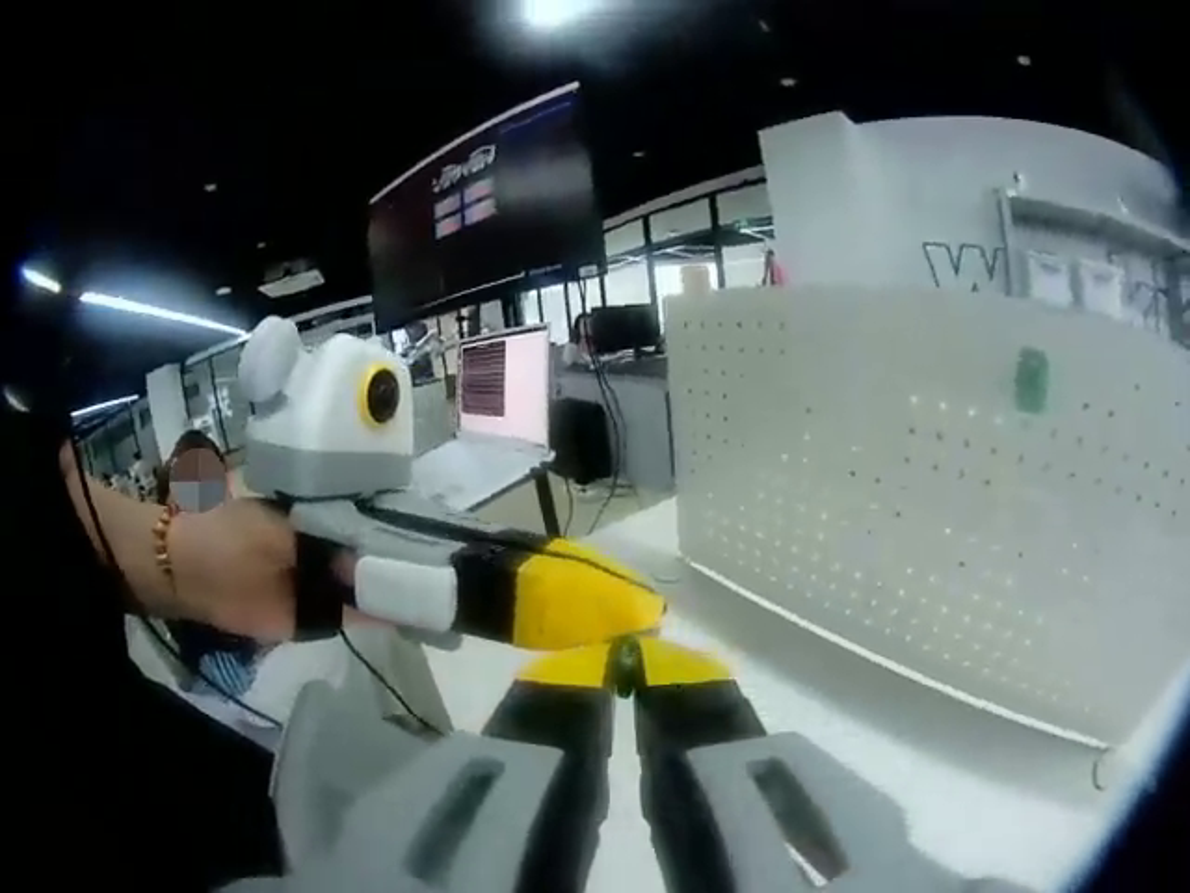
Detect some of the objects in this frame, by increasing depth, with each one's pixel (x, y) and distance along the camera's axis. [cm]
1. large black monitor: [512, 199], 51.7 cm
2. laptop: [502, 389], 77.2 cm
3. small black monitor: [612, 330], 293.7 cm

